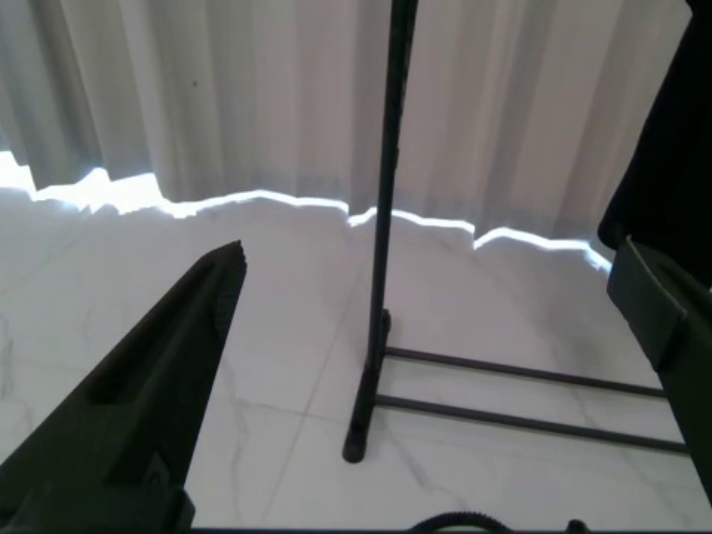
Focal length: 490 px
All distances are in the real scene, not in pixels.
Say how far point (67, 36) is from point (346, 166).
About 0.83 meters.
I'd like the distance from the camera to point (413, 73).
About 1.35 meters.
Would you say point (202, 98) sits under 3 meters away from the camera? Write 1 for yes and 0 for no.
1
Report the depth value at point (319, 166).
Maybe 1.58 meters.
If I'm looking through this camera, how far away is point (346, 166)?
Its depth is about 1.54 meters.
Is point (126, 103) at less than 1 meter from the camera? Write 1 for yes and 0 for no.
0
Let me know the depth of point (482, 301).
Roughly 1.27 meters from the viewpoint.
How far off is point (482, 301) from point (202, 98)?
I'd say 0.99 meters.
